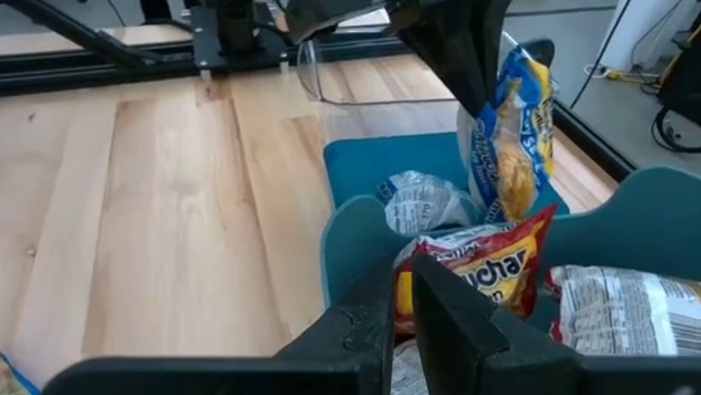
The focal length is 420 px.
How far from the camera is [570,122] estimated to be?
1.614 ft

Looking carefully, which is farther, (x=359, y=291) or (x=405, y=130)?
(x=405, y=130)

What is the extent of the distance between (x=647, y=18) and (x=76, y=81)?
2614mm

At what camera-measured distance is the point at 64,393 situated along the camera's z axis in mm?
35

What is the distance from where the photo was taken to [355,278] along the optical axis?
0.277 m

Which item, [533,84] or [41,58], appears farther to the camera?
[41,58]

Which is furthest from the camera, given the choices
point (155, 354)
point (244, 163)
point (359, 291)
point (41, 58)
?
point (41, 58)

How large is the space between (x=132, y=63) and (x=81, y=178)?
0.197 m

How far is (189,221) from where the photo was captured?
388 mm

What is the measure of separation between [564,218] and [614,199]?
3.9 centimetres

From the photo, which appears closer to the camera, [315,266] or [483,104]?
[483,104]

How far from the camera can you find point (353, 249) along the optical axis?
0.861ft

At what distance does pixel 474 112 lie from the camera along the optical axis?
261mm

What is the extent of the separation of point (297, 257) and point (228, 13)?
1.166 ft

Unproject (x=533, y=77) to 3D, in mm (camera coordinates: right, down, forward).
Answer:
(112, -73, 248)

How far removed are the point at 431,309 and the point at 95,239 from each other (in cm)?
37.1

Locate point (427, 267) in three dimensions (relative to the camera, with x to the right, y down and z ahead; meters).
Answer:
(0.018, 0.016, 0.095)

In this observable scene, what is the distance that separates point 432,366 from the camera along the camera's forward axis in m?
0.089

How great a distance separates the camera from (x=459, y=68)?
0.790ft

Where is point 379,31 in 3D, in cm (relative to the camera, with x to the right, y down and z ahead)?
(4.7, -26.3, 65.8)

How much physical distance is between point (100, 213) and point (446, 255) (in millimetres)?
324

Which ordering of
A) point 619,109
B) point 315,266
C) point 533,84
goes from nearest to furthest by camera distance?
point 533,84, point 315,266, point 619,109

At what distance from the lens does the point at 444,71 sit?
9.67 inches
